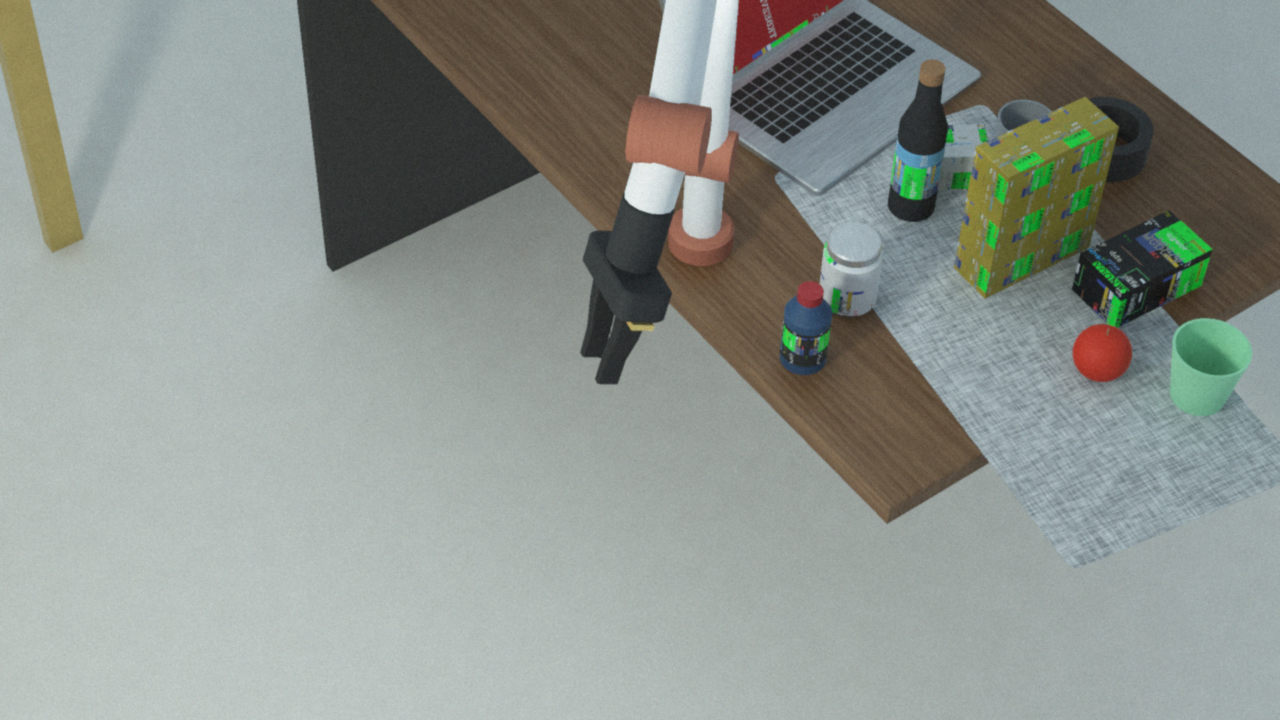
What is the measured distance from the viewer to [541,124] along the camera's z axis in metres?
2.993

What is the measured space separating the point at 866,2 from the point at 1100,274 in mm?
609

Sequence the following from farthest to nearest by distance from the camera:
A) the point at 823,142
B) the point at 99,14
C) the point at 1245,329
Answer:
the point at 99,14 → the point at 1245,329 → the point at 823,142

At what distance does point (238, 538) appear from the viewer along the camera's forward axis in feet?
11.312

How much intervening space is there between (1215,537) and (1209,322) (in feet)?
2.956

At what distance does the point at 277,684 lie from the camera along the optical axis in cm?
327.8

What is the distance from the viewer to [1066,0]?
4327 millimetres

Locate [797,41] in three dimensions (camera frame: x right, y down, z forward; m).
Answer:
(0.213, -0.430, 3.095)

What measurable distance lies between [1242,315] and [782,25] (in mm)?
1149

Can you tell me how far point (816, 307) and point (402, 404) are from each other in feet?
3.756

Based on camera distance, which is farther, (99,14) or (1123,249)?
(99,14)

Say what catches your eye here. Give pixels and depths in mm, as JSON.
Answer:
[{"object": "bottle", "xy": [806, 330], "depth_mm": 2658}]

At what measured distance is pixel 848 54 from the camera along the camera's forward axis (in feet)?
10.101

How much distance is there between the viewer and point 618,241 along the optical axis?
2.123m

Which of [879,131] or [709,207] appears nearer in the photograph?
[709,207]

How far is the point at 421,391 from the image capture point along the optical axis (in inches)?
143.63

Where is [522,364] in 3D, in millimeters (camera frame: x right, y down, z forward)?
(-189, 7, 3691)

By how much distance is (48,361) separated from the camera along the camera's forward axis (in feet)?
12.043
